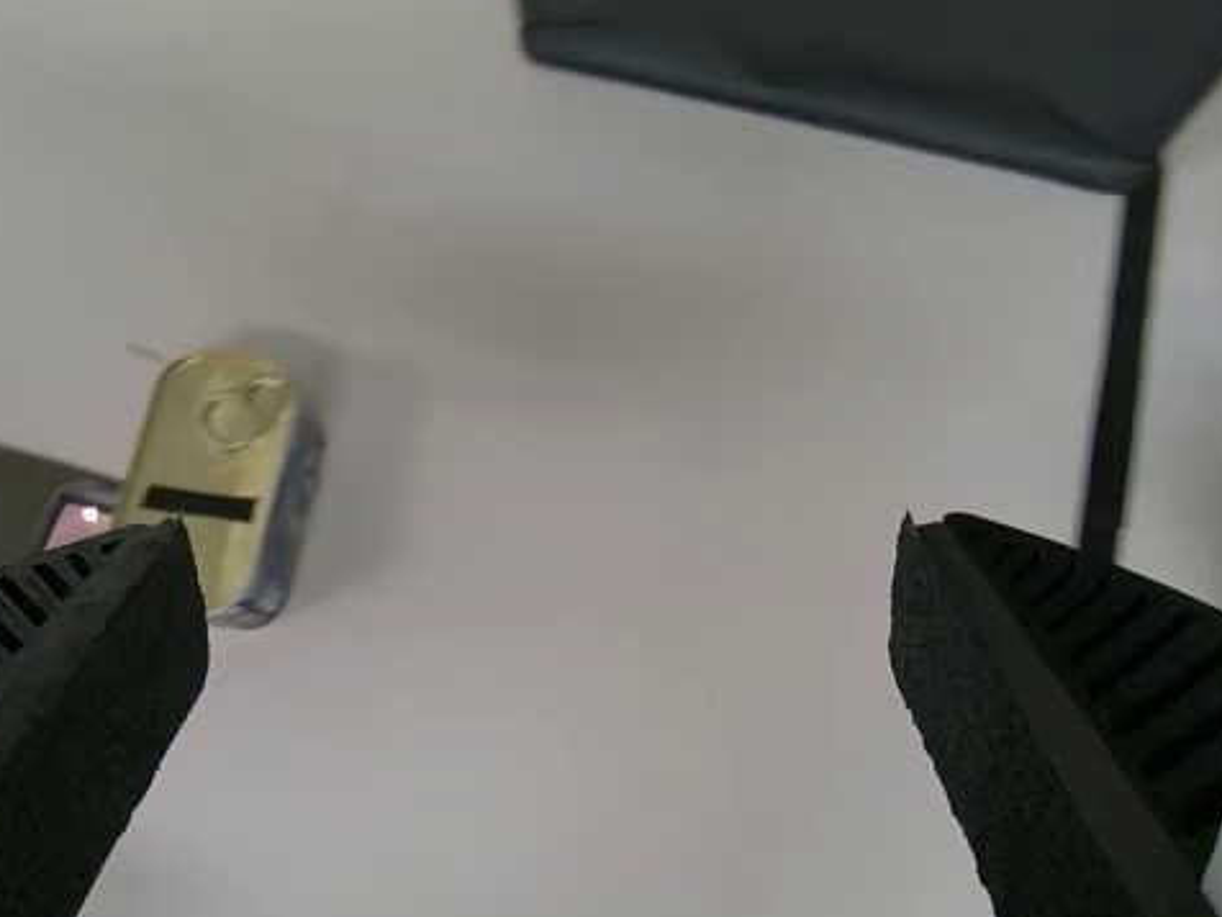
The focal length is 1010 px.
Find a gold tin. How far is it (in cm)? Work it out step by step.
Position in the image: (227, 458)
Endpoints: (132, 464), (306, 509)
Apparent span = sqrt((306 - 132)^2 + (509 - 464)^2) = 180 px
Physical span ≈ 6.6 cm
Depth = focal length * physical span / apparent span = 1010 * 6.6 / 180 = 37.0 cm
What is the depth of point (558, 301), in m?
0.446
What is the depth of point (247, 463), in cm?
37.7
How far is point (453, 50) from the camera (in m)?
0.487
